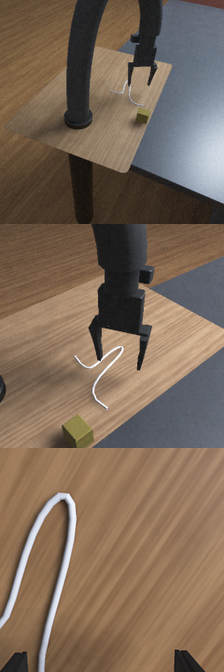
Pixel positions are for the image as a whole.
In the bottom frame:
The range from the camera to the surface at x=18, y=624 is 171 mm.
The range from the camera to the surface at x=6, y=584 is 166 mm.
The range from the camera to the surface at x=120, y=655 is 176 mm.
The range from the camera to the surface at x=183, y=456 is 153 mm.
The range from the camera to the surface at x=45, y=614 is 170 mm.
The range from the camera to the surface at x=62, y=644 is 174 mm.
